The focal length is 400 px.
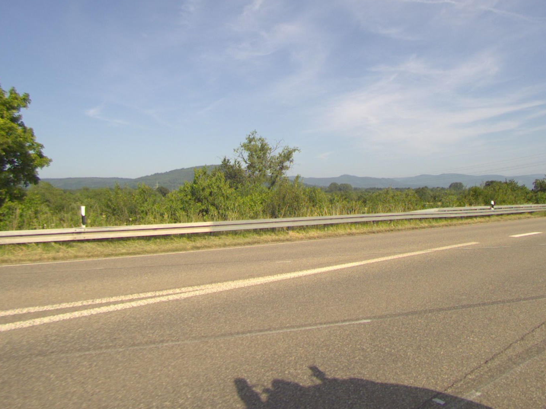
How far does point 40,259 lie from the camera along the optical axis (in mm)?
9411

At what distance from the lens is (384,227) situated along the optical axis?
18.0 meters

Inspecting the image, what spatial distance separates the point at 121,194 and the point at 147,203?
1320 mm

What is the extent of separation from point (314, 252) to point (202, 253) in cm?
291

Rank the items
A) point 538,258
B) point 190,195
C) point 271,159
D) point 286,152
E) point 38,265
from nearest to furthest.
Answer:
point 38,265, point 538,258, point 190,195, point 286,152, point 271,159

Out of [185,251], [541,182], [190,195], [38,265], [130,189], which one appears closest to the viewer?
[38,265]

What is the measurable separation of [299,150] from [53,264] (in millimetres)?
44584

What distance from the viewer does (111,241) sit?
11.0 m

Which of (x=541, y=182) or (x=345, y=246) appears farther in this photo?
(x=541, y=182)

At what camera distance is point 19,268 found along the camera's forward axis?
8.14m

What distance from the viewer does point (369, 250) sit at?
34.0ft

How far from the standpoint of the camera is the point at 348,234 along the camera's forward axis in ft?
51.4

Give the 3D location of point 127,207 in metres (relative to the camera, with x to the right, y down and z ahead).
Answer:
(-6.96, 0.13, 18.74)

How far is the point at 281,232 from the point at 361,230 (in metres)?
3.80

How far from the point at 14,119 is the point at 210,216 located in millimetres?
9349

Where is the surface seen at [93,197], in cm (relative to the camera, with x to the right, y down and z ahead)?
(-977, -36, 2121)

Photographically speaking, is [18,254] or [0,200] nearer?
[18,254]

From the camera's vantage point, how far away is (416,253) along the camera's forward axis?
32.1 ft

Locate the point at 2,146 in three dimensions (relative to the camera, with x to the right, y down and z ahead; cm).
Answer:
(-873, -181, 1245)

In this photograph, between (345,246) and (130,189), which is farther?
(130,189)

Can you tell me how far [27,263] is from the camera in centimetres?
900

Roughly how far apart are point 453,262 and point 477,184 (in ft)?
120

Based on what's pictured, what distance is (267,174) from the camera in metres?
57.7
